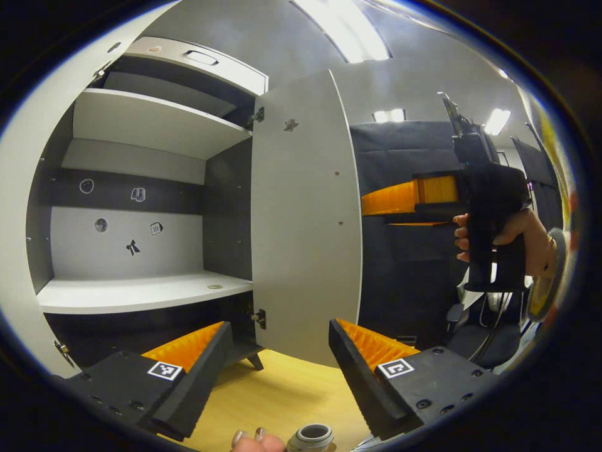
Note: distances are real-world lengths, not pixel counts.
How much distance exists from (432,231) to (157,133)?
1423 millimetres

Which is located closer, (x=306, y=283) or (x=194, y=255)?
(x=306, y=283)

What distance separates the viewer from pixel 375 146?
1.203 metres

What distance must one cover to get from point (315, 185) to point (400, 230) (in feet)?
3.035

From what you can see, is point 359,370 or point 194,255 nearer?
point 359,370

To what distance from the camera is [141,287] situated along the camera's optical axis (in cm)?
31.7

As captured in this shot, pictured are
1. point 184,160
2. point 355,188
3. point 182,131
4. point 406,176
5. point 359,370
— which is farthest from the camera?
point 406,176

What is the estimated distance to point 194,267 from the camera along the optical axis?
583mm

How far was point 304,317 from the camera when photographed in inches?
14.68

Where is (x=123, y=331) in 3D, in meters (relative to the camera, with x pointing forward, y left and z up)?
(0.317, 0.486, -0.343)

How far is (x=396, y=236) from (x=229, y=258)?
958 mm

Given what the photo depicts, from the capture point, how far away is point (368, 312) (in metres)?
1.098

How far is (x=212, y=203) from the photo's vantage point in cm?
58.4

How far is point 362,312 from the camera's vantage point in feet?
3.629

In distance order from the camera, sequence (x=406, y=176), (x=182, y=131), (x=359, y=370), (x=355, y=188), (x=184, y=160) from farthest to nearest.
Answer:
(x=406, y=176) → (x=184, y=160) → (x=182, y=131) → (x=355, y=188) → (x=359, y=370)

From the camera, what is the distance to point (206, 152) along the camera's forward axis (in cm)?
56.9

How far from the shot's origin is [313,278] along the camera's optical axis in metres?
0.369

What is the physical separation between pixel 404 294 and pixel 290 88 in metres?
1.265

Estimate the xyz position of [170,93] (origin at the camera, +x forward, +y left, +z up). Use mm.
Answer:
(377, 374, 465)

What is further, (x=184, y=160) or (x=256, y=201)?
(x=184, y=160)

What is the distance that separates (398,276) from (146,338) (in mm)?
1243

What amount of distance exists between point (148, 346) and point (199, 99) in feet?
2.748

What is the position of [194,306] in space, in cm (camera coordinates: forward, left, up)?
(53.3, 33.9, -29.6)
